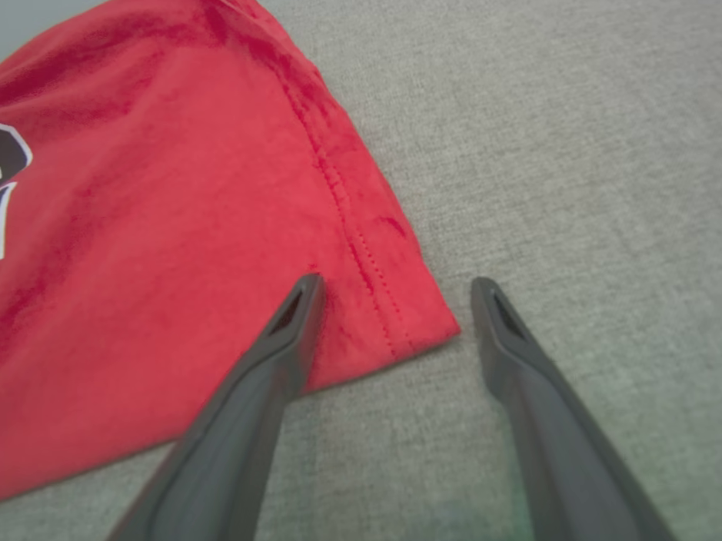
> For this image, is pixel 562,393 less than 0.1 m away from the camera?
yes
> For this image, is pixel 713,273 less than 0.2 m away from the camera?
yes
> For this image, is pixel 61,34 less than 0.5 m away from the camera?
yes
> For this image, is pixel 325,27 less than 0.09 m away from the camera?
no
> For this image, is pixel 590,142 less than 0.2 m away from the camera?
yes
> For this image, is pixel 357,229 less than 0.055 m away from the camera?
no
